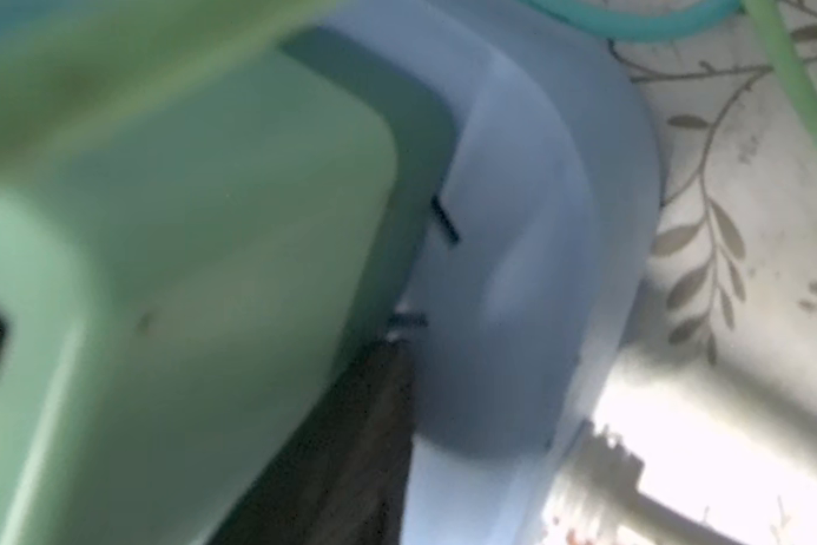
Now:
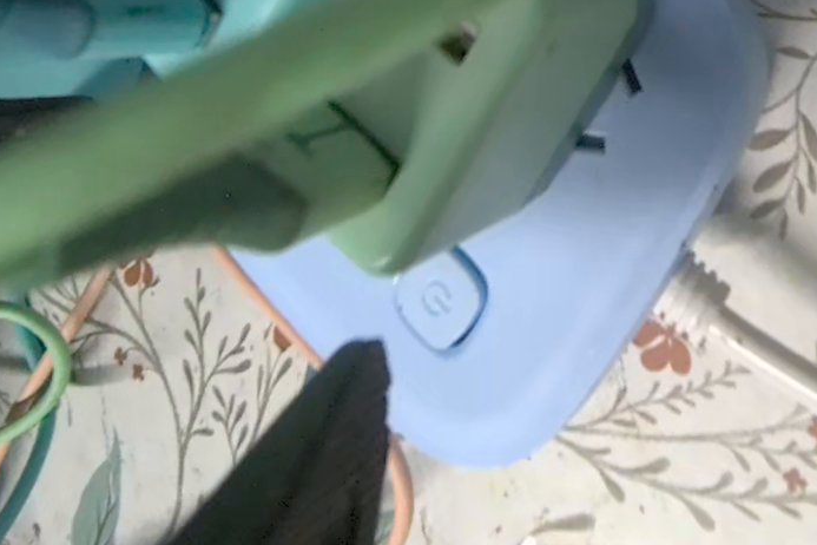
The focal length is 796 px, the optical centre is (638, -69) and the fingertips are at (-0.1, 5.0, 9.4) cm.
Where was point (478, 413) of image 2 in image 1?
out of view
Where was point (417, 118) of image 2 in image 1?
out of view
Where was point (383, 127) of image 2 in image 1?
out of view
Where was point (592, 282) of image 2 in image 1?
[453, 506]
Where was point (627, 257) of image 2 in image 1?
[493, 467]
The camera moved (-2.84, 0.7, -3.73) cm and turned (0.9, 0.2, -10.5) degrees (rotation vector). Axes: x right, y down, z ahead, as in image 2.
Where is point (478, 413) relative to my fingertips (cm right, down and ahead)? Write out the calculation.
Match in image 1: out of view, so can't triangulate
Estimated depth ~ 13.7 cm
Right of the camera ~ -2.7 cm
Down from the camera ~ 7.8 cm
Offset = (right, down, depth) - fingertips = (-2.7, 7.8, 13.7) - (-0.1, 5.0, 9.4) = (-2.6, 2.8, 4.3) cm
Would the fingertips close on that exact spot? no
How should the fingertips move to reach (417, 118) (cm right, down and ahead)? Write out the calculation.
Match in image 1: out of view, so can't triangulate
Estimated depth ~ 9.1 cm
Right of the camera ~ -2.5 cm
Down from the camera ~ 2.0 cm
Offset = (right, down, depth) - fingertips = (-2.5, 2.0, 9.1) - (-0.1, 5.0, 9.4) = (-2.4, -3.0, -0.3) cm
Would the fingertips close on that exact spot? no
